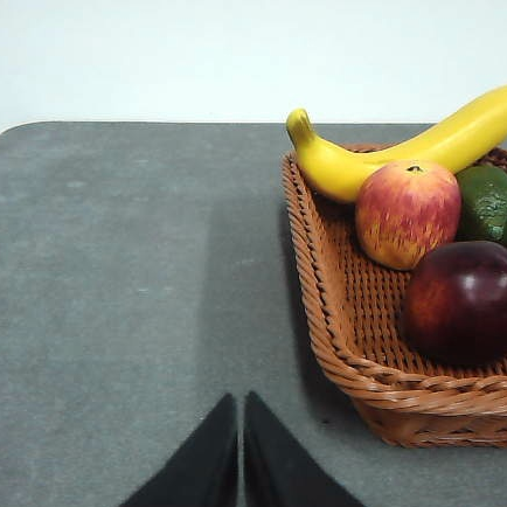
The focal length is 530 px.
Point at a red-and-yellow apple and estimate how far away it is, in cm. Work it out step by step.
Pixel: (408, 205)
Endpoints: (408, 160), (408, 269)
Span in the image = 269 - 160 = 109 px
Real span ~ 7.4 cm
Distance from the camera = focal length * real span / span in the image = 530 * 7.4 / 109 = 36.0 cm
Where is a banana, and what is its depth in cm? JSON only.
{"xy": [455, 143], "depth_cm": 39.5}
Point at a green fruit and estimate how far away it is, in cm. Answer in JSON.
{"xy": [493, 209], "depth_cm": 36.2}
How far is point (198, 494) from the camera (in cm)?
8.0
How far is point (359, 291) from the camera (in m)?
0.353
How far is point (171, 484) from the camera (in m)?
0.083
